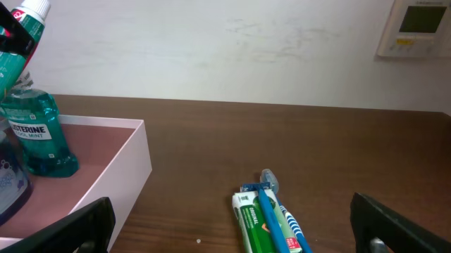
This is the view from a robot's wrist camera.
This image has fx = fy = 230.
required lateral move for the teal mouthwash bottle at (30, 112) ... Left.
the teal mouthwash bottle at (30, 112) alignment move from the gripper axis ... Left: 24.6 cm, down: 3.2 cm.
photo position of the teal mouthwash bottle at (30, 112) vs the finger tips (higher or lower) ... Higher.
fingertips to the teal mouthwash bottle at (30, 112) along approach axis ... 19.5 cm.
